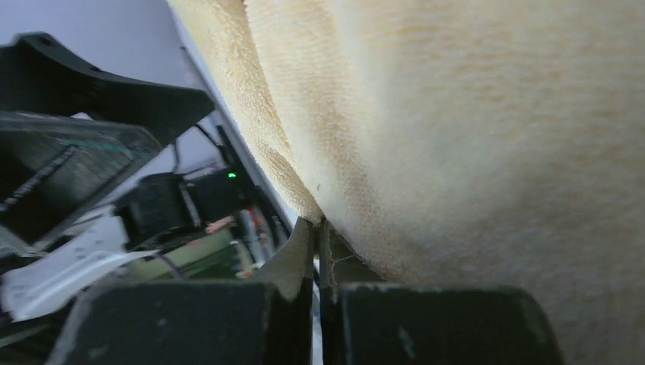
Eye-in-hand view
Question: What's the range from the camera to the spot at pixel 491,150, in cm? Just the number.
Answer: 6.3

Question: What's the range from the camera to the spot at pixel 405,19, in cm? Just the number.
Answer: 6.9

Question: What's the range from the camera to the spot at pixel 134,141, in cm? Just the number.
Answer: 14.5

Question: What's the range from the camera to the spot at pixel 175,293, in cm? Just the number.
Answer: 3.4

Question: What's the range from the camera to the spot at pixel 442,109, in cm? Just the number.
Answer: 6.9

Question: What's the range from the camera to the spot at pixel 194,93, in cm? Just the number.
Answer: 20.0

